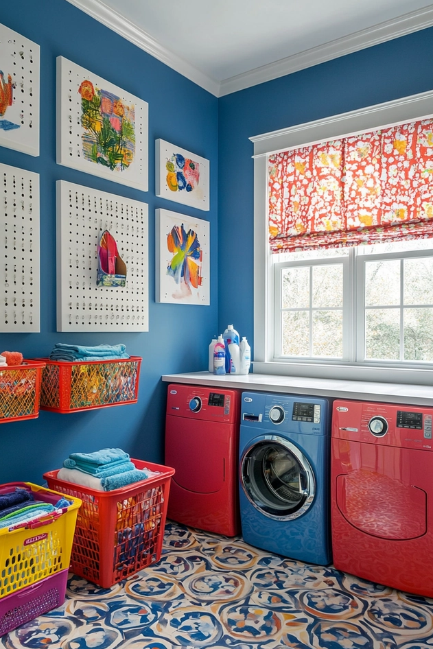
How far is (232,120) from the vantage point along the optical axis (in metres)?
3.67

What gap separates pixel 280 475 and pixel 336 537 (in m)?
0.43

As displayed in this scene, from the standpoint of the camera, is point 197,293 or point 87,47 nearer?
point 87,47

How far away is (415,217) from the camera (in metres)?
2.89

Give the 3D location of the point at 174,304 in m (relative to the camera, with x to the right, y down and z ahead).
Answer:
(-0.27, -0.13, 3.30)

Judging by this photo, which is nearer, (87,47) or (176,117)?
(87,47)

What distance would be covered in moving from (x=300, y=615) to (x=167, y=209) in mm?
2356

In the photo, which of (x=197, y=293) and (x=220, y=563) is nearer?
(x=220, y=563)

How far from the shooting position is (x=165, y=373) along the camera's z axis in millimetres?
3237

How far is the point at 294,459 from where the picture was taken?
8.45 feet

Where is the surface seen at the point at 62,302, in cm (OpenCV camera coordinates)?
(-77, -11, 251)

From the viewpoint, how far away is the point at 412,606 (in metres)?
2.15

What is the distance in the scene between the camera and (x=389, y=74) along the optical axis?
2.98 metres

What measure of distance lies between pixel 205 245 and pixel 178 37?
1283 millimetres

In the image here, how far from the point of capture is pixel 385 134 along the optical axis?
3000mm

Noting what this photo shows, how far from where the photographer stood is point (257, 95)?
11.6ft

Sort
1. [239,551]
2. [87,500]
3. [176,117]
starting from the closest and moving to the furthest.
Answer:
[87,500] < [239,551] < [176,117]

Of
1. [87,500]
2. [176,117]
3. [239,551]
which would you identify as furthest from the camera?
[176,117]

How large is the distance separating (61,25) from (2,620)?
2.72 meters

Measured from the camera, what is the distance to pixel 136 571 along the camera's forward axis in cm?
240

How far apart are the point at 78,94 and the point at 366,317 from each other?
207 centimetres

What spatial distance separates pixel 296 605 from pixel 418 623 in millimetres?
484

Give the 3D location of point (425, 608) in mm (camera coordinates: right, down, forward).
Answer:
(882, 1200, 2134)
